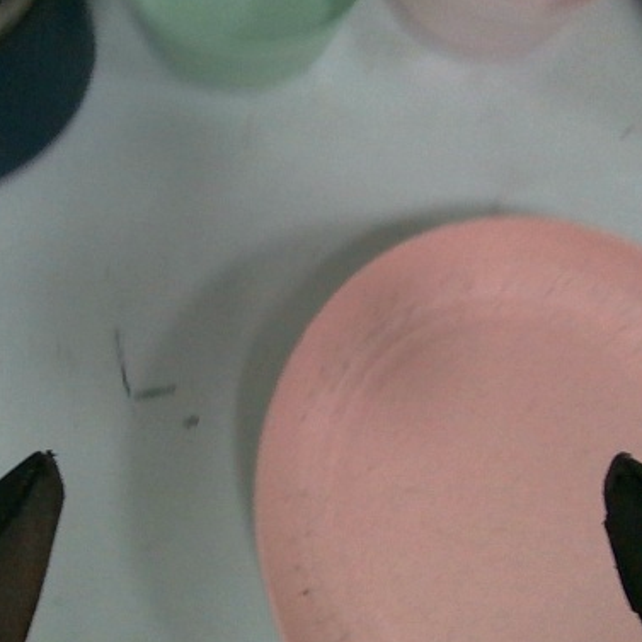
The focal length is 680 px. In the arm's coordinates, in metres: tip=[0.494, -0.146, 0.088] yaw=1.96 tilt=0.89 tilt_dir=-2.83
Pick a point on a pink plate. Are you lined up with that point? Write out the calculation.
Pink plate: at (458, 399)
Where the gripper would land if lowered straight down: (229, 528)
Error right in the image ≈ 0.090 m
Error up in the image ≈ 0.051 m
Image right, in the arm's axes = (cos(yaw), sin(yaw)) = (cos(1.96), sin(1.96)) = (-0.379, 0.925)
Image up, in the arm's axes = (-sin(yaw), cos(yaw)) = (-0.925, -0.379)
Move = error right · image right + error up · image up = 0.090 · (-0.379, 0.925) + 0.051 · (-0.925, -0.379) = (-0.081, 0.064) m
Goal = tip + move = (0.494, -0.146) + (-0.081, 0.064) = (0.413, -0.082) m
Distance to move = √((-0.081)² + 0.064²) = 0.103 m
Lined up (within 0.02 m)? 0.103 ≥ 0.02, so no
